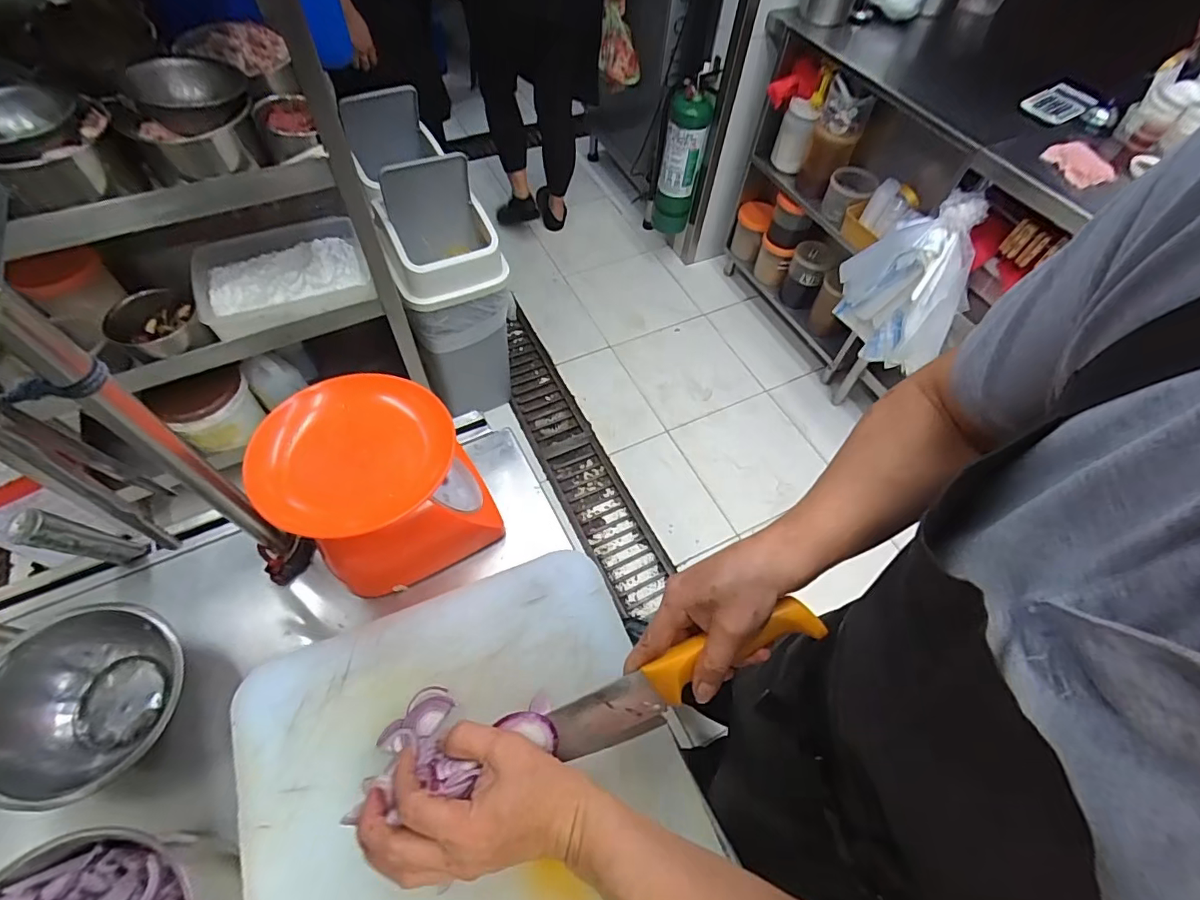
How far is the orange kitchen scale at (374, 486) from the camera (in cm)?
49.6
